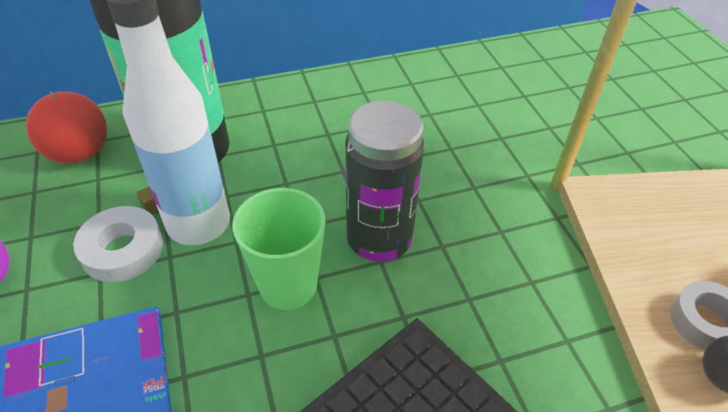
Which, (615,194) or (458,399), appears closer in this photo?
(458,399)

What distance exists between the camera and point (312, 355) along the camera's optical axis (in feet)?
1.53

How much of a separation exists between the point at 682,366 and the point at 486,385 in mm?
153

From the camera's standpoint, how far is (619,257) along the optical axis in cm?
51.6

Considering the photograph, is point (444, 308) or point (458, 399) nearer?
point (458, 399)

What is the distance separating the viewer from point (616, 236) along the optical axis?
1.747 ft

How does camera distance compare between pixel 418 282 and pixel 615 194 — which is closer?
pixel 418 282

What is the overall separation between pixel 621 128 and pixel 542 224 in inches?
7.24

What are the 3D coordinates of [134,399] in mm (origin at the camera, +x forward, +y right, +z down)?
(429, -168, 142)

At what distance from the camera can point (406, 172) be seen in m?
0.44

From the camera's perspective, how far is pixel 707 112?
67.7 centimetres

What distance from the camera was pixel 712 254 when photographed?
0.52 m

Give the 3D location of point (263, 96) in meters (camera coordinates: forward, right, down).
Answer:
(0.685, -0.117, -0.128)

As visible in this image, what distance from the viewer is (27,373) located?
441 mm

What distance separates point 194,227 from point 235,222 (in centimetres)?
9.3

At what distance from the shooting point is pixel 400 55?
0.74 m

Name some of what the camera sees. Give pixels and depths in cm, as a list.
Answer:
- cup [281,234]: 49.7 cm
- bottle [169,129]: 43.6 cm

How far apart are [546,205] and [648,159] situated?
0.14 metres
